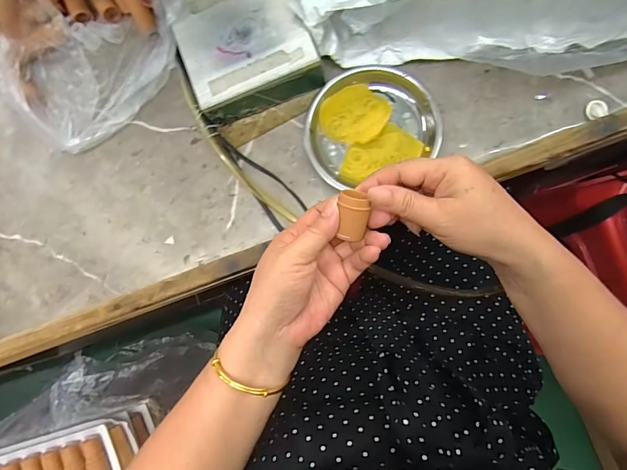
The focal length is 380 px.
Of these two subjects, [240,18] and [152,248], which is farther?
[152,248]

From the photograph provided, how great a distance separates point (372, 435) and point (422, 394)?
0.165ft

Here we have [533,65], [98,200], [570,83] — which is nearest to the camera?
[533,65]

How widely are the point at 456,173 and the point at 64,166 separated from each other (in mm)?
408

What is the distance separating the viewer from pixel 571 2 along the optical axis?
0.366 meters

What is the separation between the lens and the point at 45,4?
393 mm

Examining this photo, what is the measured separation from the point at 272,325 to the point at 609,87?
40.0 centimetres

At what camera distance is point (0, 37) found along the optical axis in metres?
0.365

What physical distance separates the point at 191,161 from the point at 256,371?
0.243m

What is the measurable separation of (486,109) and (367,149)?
12.6 cm

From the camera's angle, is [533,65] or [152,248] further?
[152,248]

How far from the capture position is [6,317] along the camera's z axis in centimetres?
41.5

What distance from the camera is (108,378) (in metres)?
0.628

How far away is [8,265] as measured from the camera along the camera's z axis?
0.421m

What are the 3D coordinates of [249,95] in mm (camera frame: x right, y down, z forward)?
(-61, -135, 368)

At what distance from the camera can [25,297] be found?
0.412 metres

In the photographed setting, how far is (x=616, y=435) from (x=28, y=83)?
0.610 m

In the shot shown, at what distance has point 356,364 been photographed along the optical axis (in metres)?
0.353

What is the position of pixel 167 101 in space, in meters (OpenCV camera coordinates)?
(-0.161, -0.148, 0.422)

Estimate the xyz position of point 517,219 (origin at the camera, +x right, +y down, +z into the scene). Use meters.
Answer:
(0.138, -0.010, 0.258)

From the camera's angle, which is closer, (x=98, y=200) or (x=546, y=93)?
(x=546, y=93)

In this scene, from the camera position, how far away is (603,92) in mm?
374

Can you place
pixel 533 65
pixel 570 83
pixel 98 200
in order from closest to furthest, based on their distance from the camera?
1. pixel 533 65
2. pixel 570 83
3. pixel 98 200
